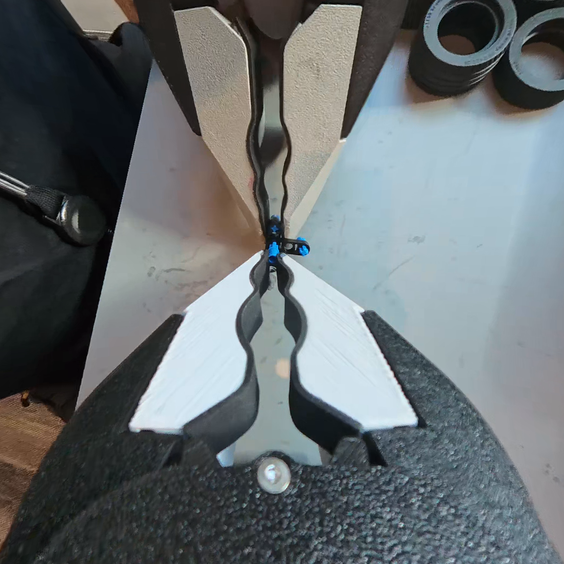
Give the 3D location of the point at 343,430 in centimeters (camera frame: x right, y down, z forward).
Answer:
(1.3, 3.3, 6.5)

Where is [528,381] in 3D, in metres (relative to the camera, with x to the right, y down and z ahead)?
(0.128, 0.052, 0.155)

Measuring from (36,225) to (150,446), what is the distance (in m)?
0.186

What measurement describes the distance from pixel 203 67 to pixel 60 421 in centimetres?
120.5

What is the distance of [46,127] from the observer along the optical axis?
0.181 m

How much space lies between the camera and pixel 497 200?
0.162 metres

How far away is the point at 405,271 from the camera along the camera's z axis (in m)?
0.167

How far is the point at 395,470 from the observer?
2.20 inches

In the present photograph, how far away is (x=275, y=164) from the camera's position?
0.592ft

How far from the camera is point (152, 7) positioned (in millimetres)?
102

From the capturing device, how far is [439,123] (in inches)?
6.62

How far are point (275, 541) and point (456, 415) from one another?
0.047 metres

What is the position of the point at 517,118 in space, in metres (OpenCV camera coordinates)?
(0.126, -0.087, 0.162)

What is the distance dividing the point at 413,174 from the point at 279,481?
0.550 feet

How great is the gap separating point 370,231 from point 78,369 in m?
0.292

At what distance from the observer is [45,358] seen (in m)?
0.221

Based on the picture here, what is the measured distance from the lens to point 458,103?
167 millimetres

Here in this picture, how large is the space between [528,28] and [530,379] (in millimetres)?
176
